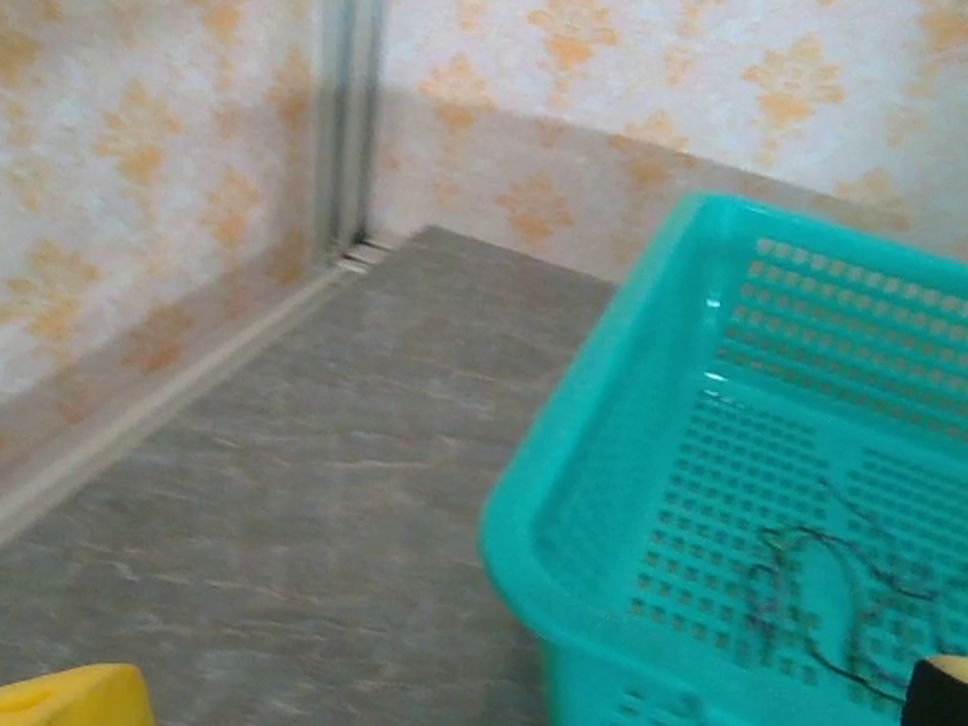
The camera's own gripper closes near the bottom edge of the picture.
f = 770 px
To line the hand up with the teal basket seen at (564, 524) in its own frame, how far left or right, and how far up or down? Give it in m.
It's 0.013 m right and 0.060 m down in the gripper's frame.

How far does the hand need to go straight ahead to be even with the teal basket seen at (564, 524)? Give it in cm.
Approx. 12.9 cm.

